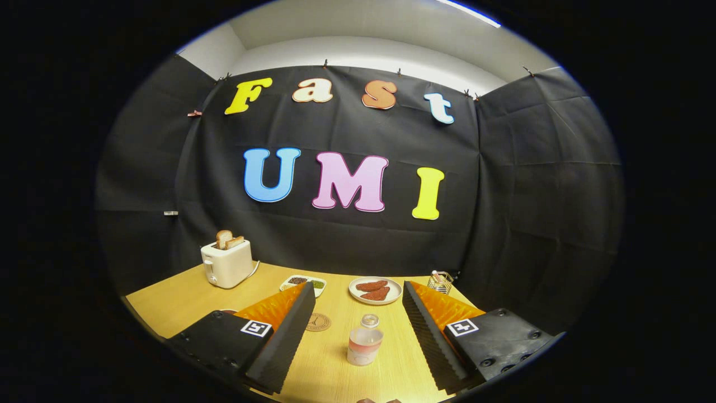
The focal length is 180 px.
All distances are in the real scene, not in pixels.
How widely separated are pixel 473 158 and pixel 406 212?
1.862 ft

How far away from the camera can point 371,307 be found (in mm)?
508

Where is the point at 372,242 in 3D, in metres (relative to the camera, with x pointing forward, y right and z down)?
(0.874, 0.043, 0.185)

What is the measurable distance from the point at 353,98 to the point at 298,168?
0.53 metres

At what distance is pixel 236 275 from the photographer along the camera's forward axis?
511 mm

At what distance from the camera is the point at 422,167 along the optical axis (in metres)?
0.88

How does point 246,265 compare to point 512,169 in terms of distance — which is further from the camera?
point 512,169

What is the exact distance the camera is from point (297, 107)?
791 millimetres

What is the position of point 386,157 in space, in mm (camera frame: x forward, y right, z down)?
(856, 114, -289)

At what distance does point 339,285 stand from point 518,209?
92.2cm

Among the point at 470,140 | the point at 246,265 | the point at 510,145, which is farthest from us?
the point at 470,140

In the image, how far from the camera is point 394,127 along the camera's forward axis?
2.787ft

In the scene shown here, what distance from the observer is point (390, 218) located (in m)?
0.88

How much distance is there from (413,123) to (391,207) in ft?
1.74

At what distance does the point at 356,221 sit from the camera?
86.1 centimetres

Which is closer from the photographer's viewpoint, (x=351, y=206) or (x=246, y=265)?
(x=246, y=265)

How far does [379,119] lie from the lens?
0.84m
